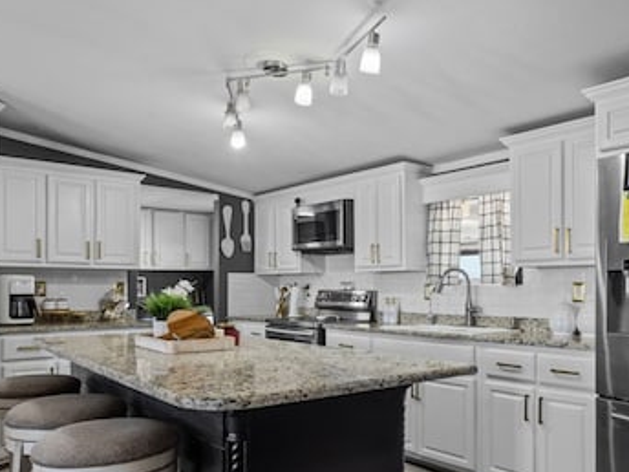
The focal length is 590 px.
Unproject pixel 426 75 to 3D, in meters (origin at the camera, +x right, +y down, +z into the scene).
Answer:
(0.62, -0.87, 3.21)

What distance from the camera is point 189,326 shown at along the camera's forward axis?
2681 millimetres

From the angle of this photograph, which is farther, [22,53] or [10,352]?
[10,352]

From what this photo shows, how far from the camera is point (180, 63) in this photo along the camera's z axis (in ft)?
11.2

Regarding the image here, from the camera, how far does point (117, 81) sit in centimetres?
383

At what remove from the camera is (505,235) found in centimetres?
415

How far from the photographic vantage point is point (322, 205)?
5.30 metres

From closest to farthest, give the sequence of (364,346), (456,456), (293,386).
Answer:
1. (293,386)
2. (456,456)
3. (364,346)

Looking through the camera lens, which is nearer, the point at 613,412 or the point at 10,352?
the point at 613,412

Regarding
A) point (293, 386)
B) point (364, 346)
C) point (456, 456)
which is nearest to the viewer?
point (293, 386)

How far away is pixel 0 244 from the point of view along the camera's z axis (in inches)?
191

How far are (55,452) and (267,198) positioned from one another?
15.4ft

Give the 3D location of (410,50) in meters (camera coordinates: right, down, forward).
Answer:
(0.48, -0.91, 2.93)

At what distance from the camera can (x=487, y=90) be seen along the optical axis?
3296 millimetres

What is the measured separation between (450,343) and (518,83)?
1565mm

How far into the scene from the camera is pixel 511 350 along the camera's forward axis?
10.6ft

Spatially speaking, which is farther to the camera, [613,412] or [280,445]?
[613,412]

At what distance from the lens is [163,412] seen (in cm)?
222

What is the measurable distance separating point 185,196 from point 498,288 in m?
3.38

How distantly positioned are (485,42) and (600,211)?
3.14ft

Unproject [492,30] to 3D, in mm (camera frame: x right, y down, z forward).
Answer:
(806, -921, 2633)

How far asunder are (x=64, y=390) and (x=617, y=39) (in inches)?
119

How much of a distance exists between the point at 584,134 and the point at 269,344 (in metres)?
2.14
